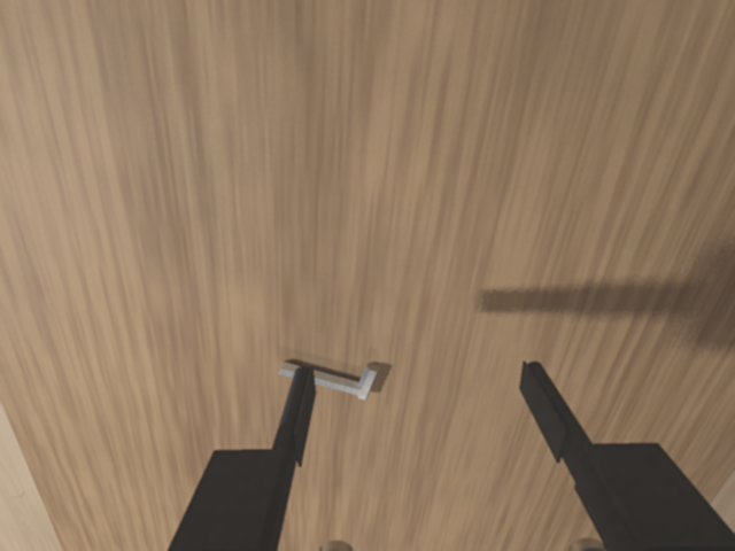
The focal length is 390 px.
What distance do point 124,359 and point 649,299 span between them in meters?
0.218

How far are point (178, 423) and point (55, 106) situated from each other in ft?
0.454

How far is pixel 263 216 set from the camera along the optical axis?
14.2cm

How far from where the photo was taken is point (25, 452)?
197 mm

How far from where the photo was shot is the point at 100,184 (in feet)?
0.453

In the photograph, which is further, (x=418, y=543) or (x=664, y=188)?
(x=418, y=543)

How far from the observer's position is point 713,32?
0.115 metres

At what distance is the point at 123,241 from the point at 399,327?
0.110m

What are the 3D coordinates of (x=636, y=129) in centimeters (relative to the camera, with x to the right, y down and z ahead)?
(8.7, -4.7, 12.7)

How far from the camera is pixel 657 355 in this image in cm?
16.5

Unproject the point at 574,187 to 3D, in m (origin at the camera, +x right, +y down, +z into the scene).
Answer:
(0.071, -0.030, 0.135)

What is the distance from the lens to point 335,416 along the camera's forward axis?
183mm

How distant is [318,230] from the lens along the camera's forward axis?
0.144m

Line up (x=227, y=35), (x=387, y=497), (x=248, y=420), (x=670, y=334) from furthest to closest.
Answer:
(x=387, y=497), (x=248, y=420), (x=670, y=334), (x=227, y=35)

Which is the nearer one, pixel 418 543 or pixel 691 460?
pixel 691 460

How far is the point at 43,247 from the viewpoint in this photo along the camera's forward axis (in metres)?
0.149

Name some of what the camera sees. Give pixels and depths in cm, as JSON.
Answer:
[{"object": "hex key", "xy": [340, 381], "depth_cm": 16.8}]

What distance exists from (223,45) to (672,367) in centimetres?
21.0
